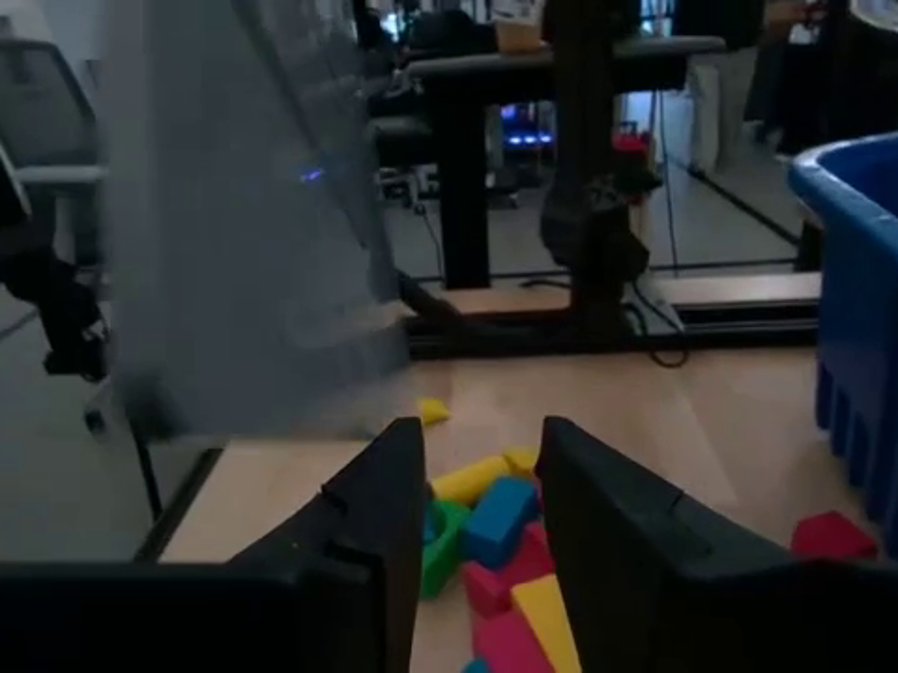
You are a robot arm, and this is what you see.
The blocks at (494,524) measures 0.035 metres across.
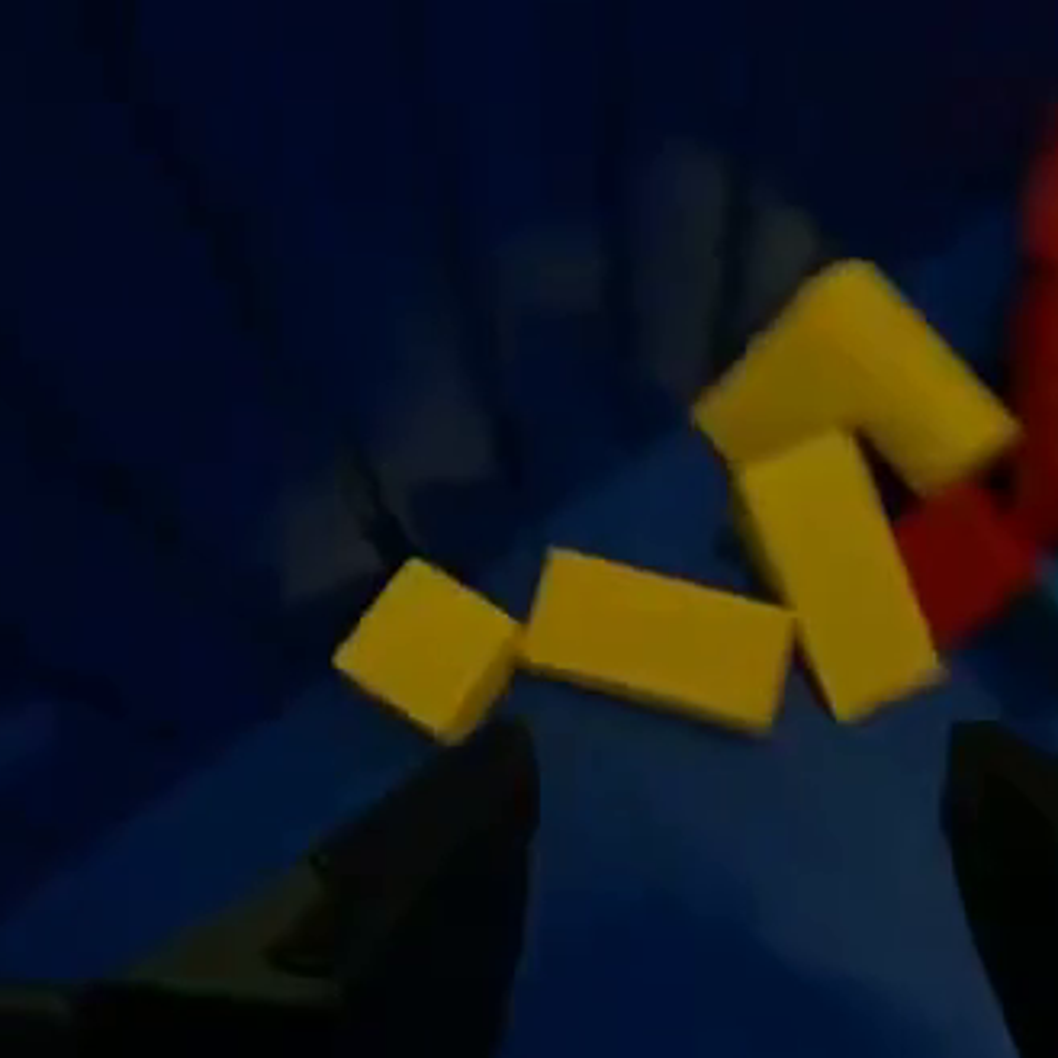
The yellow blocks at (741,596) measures 0.031 metres across.
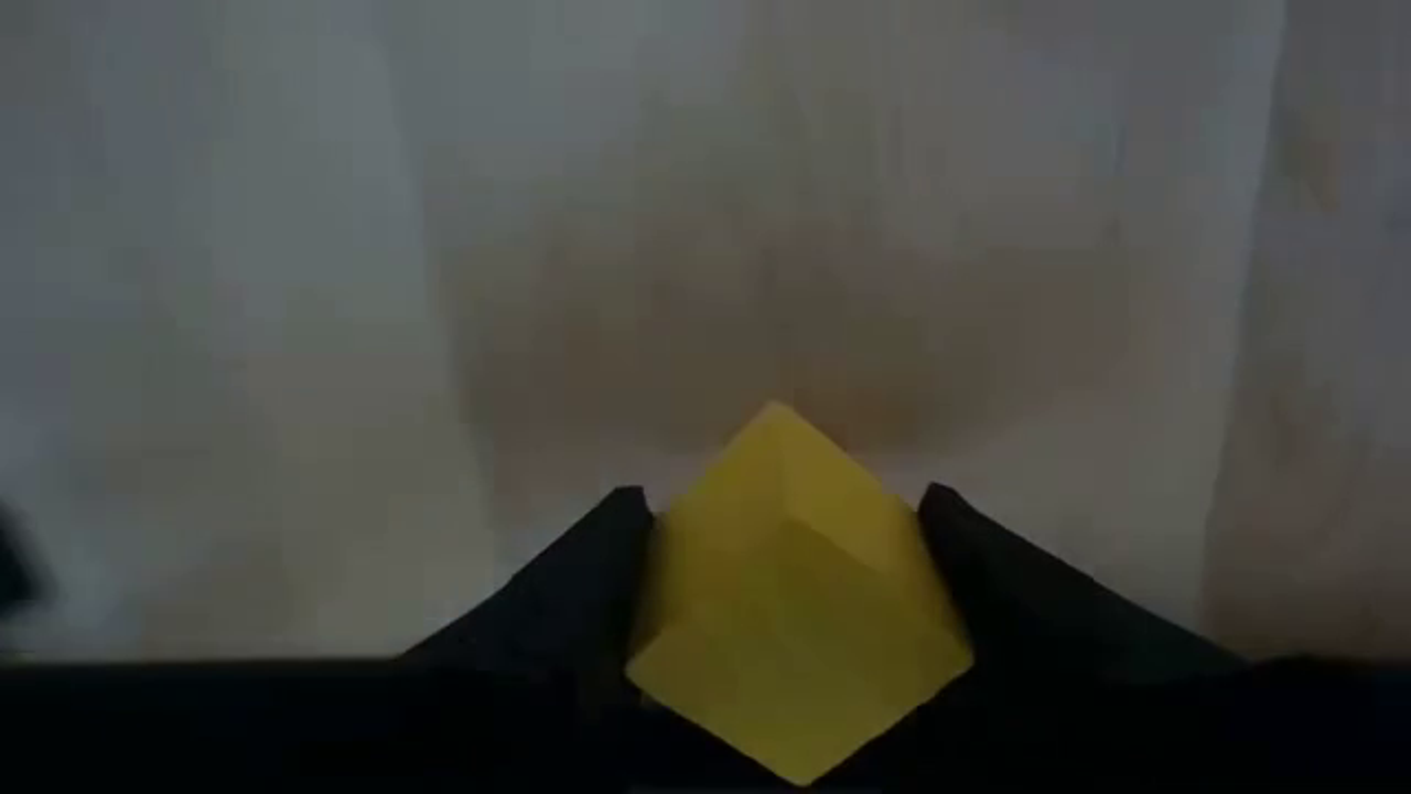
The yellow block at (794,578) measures 0.040 metres across.
